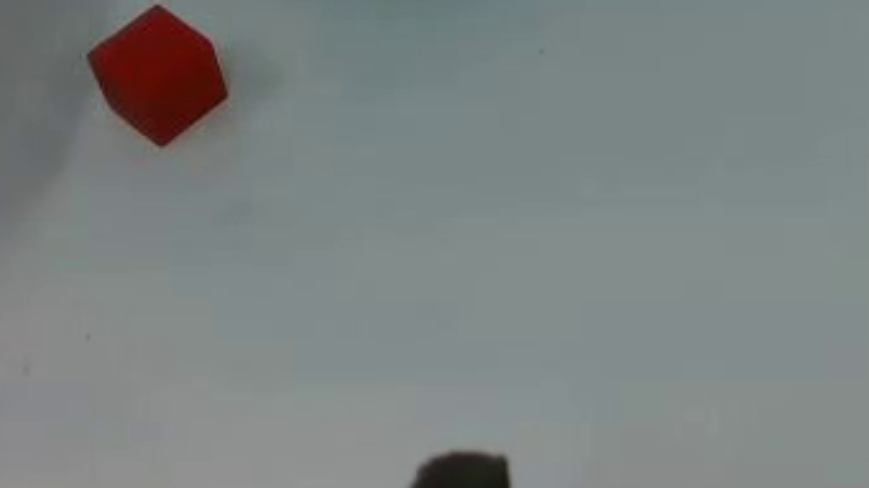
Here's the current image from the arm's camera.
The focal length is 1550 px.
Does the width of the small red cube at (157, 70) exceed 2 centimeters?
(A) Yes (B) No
(A)
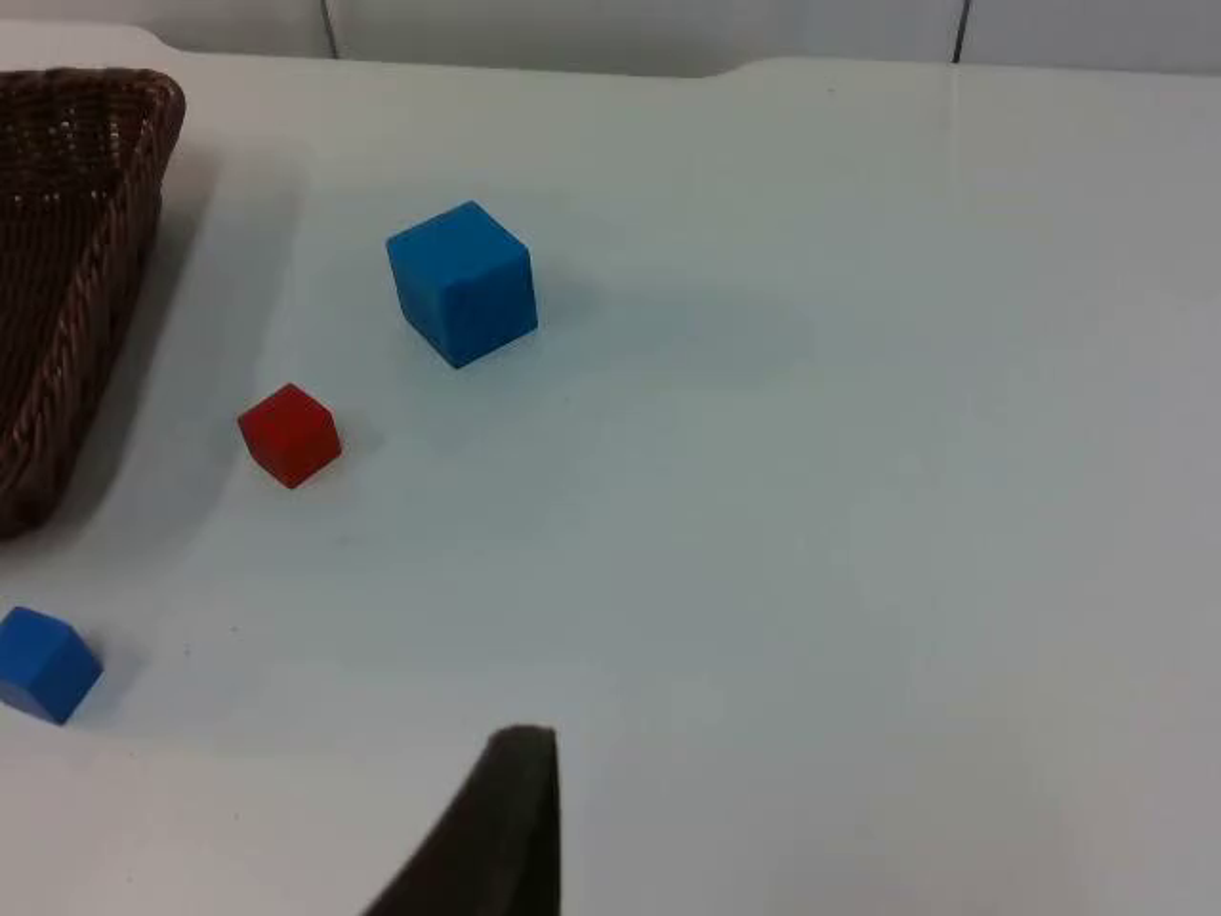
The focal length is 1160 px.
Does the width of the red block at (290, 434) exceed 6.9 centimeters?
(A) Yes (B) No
(B)
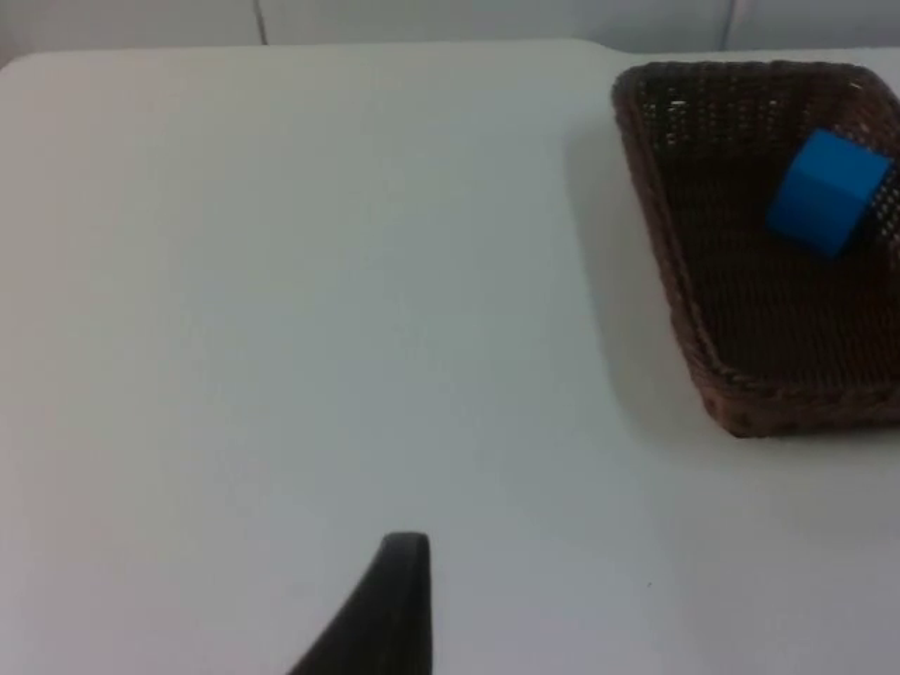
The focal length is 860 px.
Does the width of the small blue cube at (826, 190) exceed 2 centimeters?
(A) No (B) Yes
(B)
